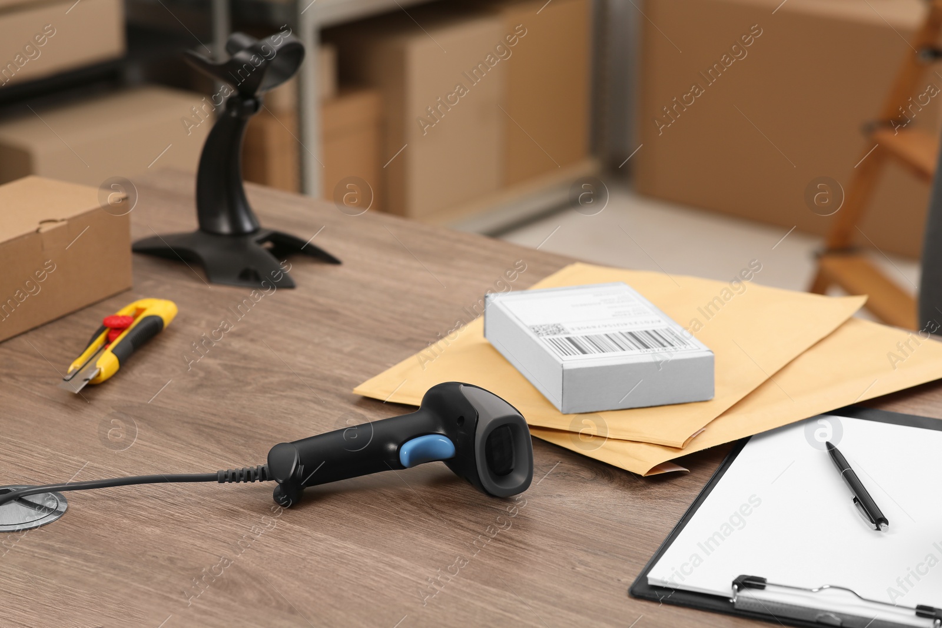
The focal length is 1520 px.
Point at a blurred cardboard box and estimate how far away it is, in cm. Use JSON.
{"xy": [431, 103], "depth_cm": 281.2}
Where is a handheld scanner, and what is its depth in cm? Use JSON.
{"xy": [417, 442], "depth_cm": 98.8}
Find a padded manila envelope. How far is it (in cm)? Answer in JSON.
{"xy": [689, 301], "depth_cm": 122.3}
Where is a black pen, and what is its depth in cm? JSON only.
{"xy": [858, 491], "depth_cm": 97.4}
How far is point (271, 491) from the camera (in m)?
0.981
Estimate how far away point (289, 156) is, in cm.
257.0
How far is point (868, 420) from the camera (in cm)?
106.5
